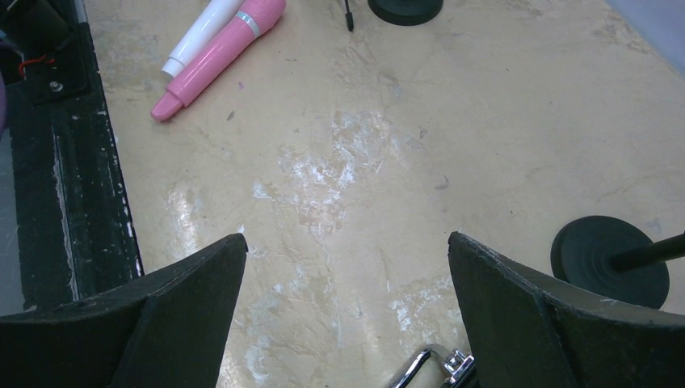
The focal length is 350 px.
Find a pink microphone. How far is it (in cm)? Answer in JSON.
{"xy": [212, 60], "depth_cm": 43.4}
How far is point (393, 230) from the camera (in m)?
0.379
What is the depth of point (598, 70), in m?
0.461
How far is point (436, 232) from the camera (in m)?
0.379
